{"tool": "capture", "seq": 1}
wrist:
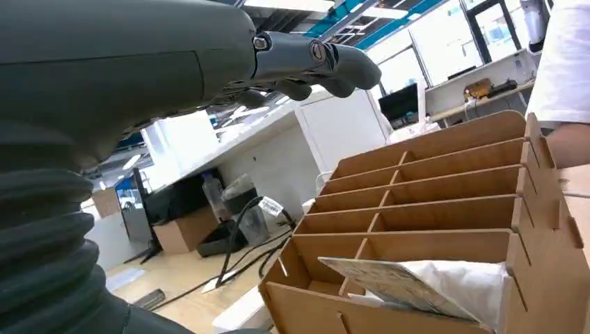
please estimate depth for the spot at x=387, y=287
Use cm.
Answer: 14
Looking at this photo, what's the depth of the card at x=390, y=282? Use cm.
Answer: 13
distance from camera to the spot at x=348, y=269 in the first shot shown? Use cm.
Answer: 14
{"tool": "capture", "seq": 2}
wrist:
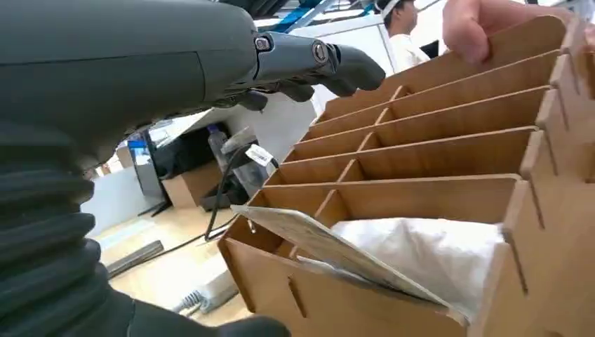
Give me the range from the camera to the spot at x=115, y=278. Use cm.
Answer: 53
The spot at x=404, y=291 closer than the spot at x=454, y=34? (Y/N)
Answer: Y.
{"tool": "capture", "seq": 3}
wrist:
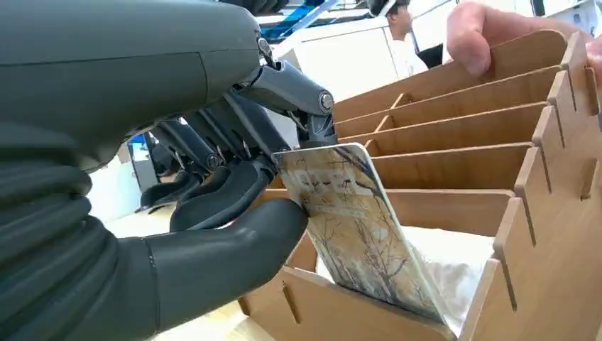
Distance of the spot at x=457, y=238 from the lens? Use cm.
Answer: 11
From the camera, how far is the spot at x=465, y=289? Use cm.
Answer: 9
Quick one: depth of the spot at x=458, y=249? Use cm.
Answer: 10
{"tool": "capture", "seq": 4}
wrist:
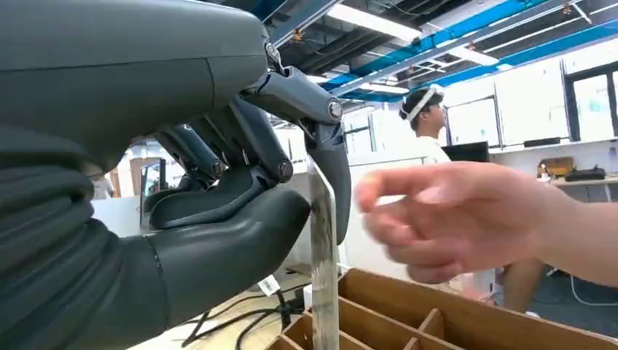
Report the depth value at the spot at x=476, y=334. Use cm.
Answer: 18
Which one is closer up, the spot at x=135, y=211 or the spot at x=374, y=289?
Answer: spot at x=374, y=289
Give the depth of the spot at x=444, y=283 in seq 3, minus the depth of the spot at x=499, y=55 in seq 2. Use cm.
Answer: -6
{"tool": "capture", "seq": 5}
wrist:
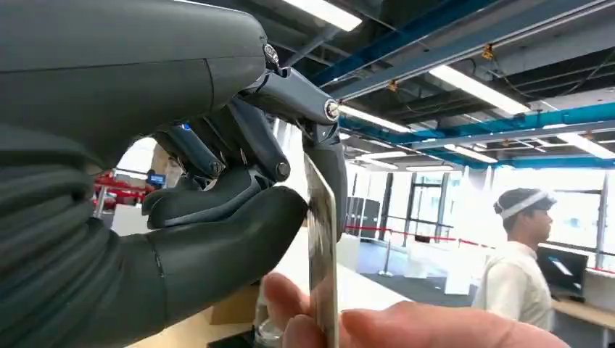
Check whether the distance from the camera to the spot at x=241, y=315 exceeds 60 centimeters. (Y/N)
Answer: Y.
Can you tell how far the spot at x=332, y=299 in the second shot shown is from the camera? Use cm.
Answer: 12
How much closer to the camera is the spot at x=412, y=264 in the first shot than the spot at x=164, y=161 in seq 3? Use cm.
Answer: 89
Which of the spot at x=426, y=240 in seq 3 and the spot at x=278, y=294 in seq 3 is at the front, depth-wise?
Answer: spot at x=426, y=240 in seq 3
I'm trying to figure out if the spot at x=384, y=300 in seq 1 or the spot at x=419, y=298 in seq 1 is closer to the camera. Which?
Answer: spot at x=419, y=298 in seq 1
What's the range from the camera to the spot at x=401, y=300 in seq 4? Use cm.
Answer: 23
